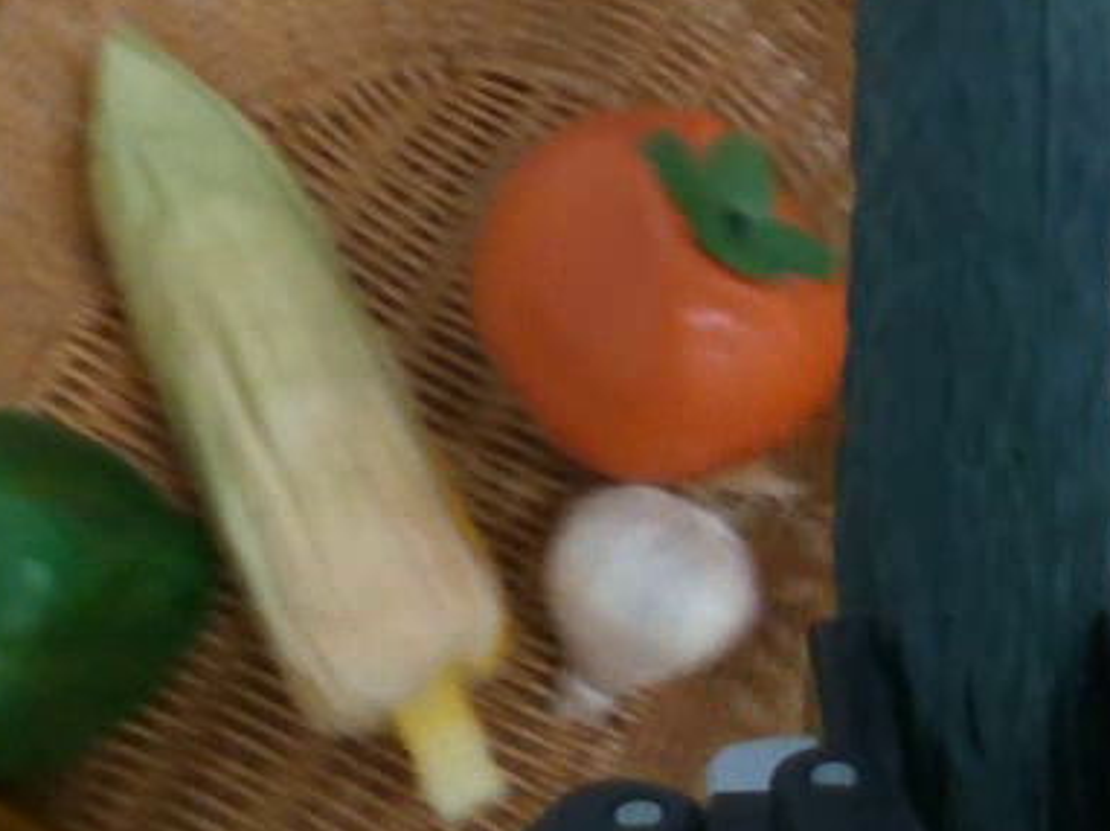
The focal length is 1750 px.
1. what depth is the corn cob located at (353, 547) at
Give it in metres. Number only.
0.364
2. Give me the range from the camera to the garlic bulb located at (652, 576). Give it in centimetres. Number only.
38.5
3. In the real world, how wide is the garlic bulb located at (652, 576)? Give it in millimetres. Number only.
47
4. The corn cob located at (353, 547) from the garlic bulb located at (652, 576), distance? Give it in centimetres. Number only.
6.5
